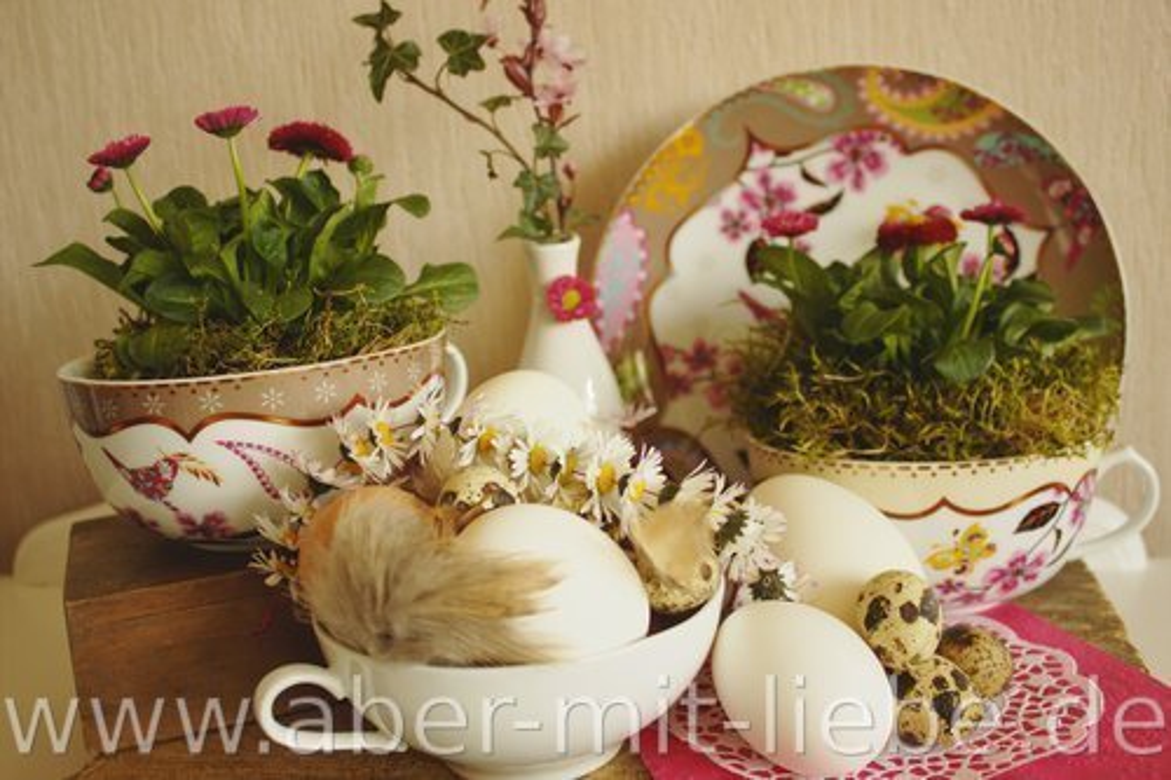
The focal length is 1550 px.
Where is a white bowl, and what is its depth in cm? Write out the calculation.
Position in the image: (502, 701)
Opposite edges: (258, 720), (689, 682)
Size in pixels = √((689 − 258)² + (720 − 682)²) = 433 px
True size ≈ 12.7 cm
Depth = focal length × true size ÷ size in pixels = 1550 × 12.7 ÷ 433 = 45.5 cm
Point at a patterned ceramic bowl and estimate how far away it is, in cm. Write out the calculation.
Position in the image: (980, 514)
Opposite edges: (755, 476), (1139, 528)
Size in pixels = √((1139 − 755)² + (528 − 476)²) = 388 px
True size ≈ 14.0 cm
Depth = focal length × true size ÷ size in pixels = 1550 × 14.0 ÷ 388 = 55.9 cm
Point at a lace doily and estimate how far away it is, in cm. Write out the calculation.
Position in the image: (987, 753)
Opposite edges: (673, 734), (1099, 706)
Size in pixels = √((1099 − 673)² + (734 − 706)²) = 427 px
True size ≈ 13.8 cm
Depth = focal length × true size ÷ size in pixels = 1550 × 13.8 ÷ 427 = 50.1 cm
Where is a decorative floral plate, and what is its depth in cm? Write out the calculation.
Position in the image: (832, 176)
Opposite edges: (603, 293), (1043, 139)
Size in pixels = √((1043 − 603)² + (293 − 139)²) = 466 px
True size ≈ 20.8 cm
Depth = focal length × true size ÷ size in pixels = 1550 × 20.8 ÷ 466 = 69.2 cm
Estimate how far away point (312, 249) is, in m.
0.54
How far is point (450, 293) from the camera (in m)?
0.58
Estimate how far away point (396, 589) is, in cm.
43.8
